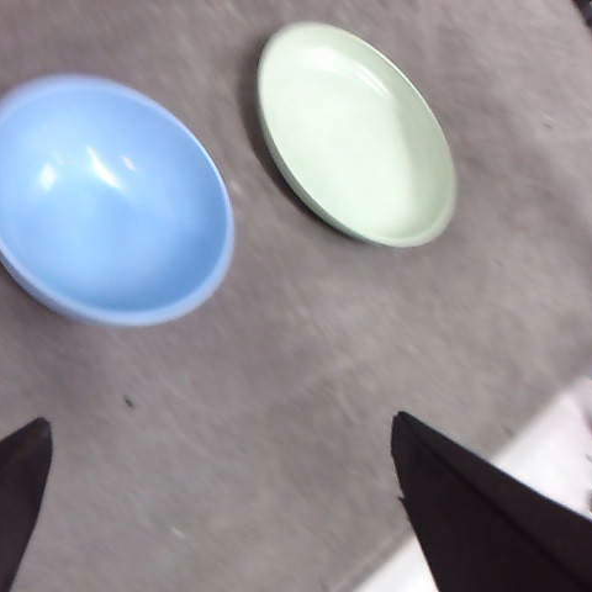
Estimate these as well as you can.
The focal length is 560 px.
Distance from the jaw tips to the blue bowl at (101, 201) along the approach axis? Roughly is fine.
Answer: about 0.23 m
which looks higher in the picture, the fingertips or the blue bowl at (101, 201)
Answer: the blue bowl at (101, 201)
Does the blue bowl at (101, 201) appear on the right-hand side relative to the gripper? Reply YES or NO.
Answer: NO
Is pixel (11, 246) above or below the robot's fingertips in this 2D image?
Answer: above
